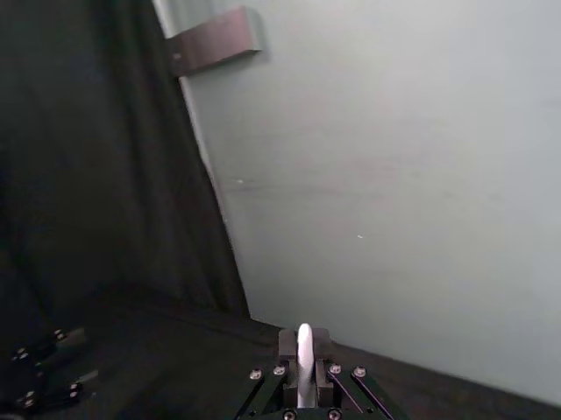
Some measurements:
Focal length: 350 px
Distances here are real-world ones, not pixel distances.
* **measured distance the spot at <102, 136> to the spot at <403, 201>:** 28.6 inches
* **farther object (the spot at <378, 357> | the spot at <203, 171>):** the spot at <203, 171>
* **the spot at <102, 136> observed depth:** 33.4 inches
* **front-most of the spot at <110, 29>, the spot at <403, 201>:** the spot at <403, 201>
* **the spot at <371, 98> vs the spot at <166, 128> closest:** the spot at <371, 98>
